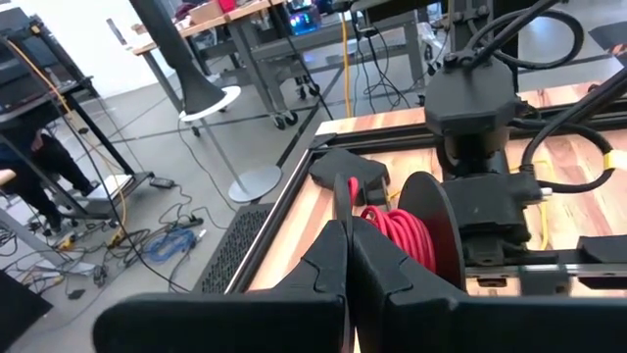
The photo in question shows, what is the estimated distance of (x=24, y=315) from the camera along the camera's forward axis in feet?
5.974

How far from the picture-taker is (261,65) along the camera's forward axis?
254.5 cm

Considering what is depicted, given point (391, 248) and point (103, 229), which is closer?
point (391, 248)

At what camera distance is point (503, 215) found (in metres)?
0.198

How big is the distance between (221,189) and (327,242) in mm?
2359

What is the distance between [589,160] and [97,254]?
2663mm

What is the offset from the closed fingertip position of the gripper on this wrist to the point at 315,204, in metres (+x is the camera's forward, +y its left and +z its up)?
(0.525, 0.010, -0.031)

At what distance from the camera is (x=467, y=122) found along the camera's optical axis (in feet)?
0.734

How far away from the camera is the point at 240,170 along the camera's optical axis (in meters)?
2.472

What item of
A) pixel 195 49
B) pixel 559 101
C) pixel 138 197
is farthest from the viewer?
pixel 195 49

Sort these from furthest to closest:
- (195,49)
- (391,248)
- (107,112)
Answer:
(107,112) > (195,49) > (391,248)

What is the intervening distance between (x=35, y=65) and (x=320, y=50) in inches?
79.63

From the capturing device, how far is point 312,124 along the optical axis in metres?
2.683

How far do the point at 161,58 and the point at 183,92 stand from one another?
1903 millimetres

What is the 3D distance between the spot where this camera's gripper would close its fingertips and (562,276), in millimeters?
184

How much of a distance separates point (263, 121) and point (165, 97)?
8.526 ft

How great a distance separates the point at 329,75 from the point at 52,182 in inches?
99.62

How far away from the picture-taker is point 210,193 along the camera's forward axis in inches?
92.50

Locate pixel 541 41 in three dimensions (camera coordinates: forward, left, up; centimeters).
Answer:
(246.4, -177.0, 108.3)

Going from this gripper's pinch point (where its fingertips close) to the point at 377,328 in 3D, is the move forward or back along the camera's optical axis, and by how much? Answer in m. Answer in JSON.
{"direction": "back", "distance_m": 0.043}

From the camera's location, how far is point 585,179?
1.522 feet

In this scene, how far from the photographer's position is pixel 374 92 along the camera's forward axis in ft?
7.967

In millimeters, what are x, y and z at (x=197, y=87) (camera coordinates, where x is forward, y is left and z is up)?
(1790, 671, 519)

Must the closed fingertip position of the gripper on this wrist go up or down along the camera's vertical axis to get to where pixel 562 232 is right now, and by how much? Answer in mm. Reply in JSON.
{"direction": "down", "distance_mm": 51}

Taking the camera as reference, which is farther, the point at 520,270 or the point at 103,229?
the point at 103,229

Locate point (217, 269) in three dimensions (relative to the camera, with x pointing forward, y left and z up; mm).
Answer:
(850, 263, -240)

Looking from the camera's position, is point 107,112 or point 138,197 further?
point 107,112
